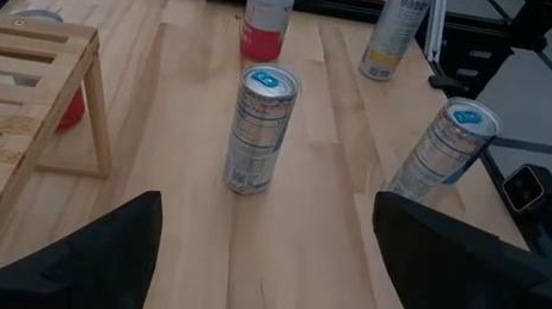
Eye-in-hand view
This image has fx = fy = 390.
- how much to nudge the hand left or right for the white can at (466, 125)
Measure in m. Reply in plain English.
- The lateral offset of the white can at (466, 125) from the gripper fingertips is 0.19 meters right.
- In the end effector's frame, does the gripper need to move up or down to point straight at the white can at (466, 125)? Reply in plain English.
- For pointing at the white can at (466, 125), the required vertical shift in the gripper's frame is down.
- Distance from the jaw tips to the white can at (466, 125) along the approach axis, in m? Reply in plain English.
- The approach depth from the fingertips to the white can at (466, 125) is about 0.24 meters.
